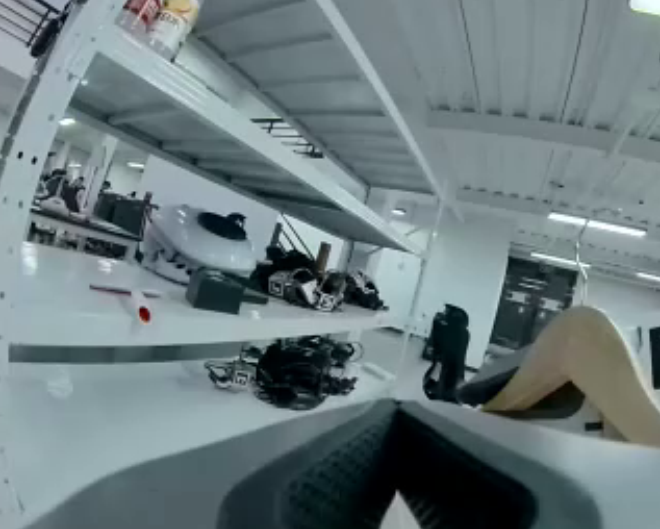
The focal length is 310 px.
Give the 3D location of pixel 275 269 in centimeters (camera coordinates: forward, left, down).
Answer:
(133.0, 22.6, 2.2)

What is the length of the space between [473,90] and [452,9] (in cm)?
94.5

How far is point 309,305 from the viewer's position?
125.2cm

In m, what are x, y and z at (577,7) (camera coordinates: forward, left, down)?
(1.129, -1.345, -1.512)

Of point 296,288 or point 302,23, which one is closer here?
point 302,23

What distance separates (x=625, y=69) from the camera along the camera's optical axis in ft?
4.387

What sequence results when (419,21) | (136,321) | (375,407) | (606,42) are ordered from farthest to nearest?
1. (419,21)
2. (606,42)
3. (136,321)
4. (375,407)

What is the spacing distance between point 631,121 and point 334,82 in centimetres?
244.6

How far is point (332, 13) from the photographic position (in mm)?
753

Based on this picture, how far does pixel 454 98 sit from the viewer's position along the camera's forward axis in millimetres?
2619

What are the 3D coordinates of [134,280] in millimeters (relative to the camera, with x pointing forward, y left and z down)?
(882, 571, 47)

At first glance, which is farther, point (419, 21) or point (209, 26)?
point (419, 21)

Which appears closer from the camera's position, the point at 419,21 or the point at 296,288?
the point at 296,288

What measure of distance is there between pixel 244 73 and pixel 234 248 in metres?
0.749

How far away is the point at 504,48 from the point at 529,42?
0.654ft

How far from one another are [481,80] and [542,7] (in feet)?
3.063

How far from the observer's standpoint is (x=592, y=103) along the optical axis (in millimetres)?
1824

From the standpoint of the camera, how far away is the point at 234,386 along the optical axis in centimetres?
130.3

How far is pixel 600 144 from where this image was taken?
2089 mm

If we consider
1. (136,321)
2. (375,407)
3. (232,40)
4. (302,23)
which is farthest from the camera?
(232,40)

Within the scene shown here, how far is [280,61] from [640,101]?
2618 millimetres

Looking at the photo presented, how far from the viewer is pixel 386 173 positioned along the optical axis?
6.733 ft

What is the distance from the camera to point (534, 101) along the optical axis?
2167 millimetres
